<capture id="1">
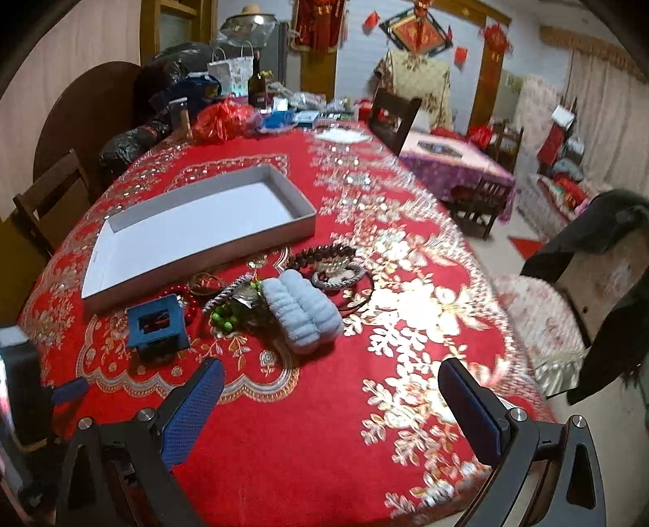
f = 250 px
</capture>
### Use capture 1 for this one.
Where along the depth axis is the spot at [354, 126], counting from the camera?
88.0 centimetres

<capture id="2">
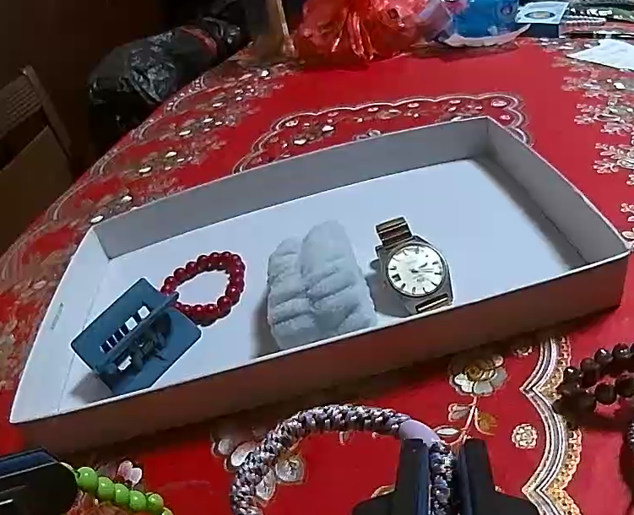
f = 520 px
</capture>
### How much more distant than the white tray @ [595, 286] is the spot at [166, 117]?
56.3 centimetres

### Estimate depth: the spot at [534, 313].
23.4 centimetres

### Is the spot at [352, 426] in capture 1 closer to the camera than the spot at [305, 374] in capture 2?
yes

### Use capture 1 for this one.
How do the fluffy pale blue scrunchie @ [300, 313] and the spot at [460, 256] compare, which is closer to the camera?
the fluffy pale blue scrunchie @ [300, 313]

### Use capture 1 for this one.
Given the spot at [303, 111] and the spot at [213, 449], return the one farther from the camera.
the spot at [303, 111]

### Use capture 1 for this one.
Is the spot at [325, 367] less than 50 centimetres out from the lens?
yes

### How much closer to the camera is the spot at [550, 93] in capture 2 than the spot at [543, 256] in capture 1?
24.4 centimetres

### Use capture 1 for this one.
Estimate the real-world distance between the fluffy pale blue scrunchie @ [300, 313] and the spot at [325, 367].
5.4 centimetres

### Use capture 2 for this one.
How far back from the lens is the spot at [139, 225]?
42.0 centimetres

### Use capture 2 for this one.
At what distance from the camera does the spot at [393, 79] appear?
65.4 centimetres

